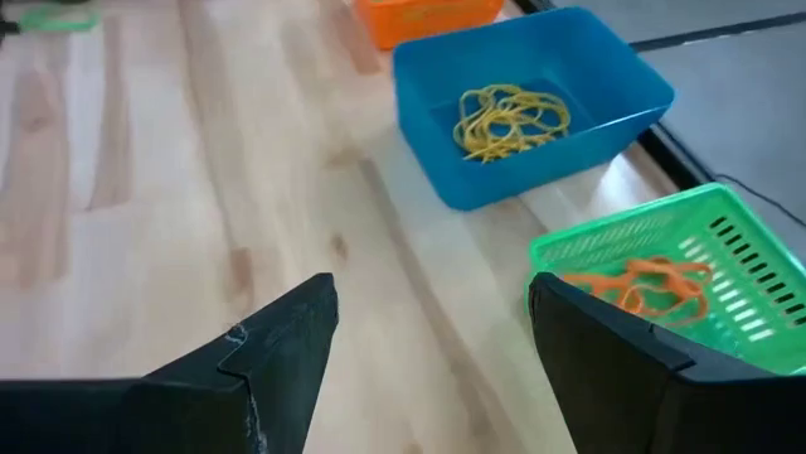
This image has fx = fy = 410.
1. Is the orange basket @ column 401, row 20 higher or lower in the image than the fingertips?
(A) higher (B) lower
A
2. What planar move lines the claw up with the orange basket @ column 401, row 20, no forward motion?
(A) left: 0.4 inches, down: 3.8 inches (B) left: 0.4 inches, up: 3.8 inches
B
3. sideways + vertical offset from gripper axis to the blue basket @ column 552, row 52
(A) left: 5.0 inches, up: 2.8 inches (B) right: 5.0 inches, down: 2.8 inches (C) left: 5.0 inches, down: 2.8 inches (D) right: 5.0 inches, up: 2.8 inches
D
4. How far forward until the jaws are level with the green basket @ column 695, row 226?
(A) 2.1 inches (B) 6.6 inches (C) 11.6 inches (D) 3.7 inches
B
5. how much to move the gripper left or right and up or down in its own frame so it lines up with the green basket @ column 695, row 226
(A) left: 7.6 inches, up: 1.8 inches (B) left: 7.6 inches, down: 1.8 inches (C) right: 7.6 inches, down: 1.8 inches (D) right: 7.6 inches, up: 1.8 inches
C
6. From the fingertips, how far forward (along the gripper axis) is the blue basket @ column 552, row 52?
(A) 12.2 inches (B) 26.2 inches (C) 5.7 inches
A
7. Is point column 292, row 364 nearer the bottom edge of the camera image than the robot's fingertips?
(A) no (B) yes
B
